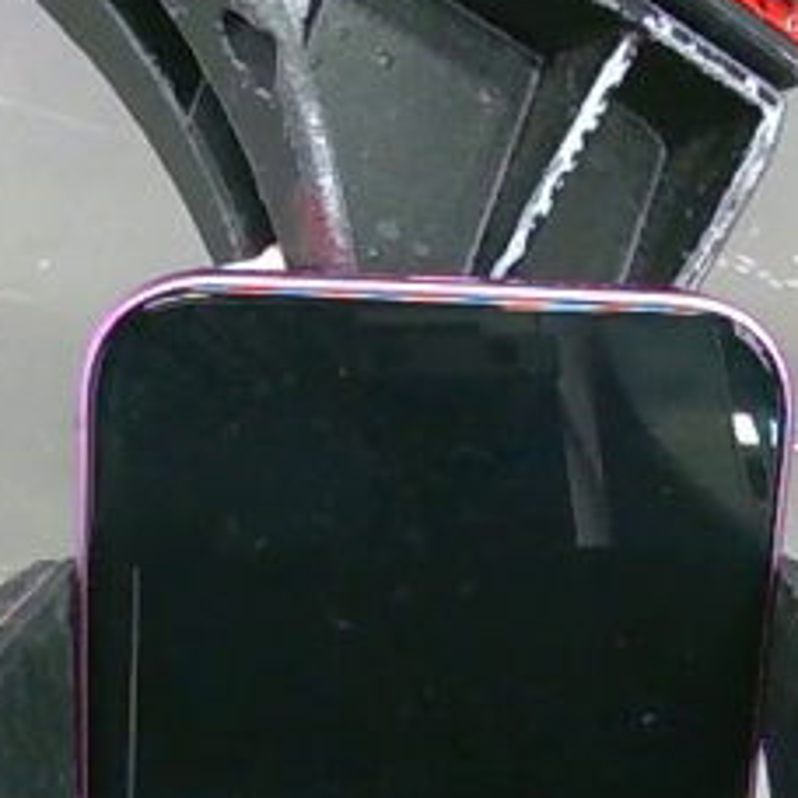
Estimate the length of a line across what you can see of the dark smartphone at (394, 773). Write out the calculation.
Physical size ≈ 6.7 cm
Endpoints: (87, 766), (755, 782)
Size in pixels = √((755 - 87)² + (782 - 766)²) = 668 px
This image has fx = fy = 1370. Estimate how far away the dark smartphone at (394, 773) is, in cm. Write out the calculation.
Depth = focal length × physical size / size in pixels = 1370 × 6.7 / 668 = 13.7 cm
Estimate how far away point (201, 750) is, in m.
0.133
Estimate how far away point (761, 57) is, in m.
0.161
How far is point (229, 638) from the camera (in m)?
0.132
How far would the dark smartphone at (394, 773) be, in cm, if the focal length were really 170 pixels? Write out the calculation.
Depth = focal length × physical size / size in pixels = 170 × 6.7 / 668 = 1.7 cm
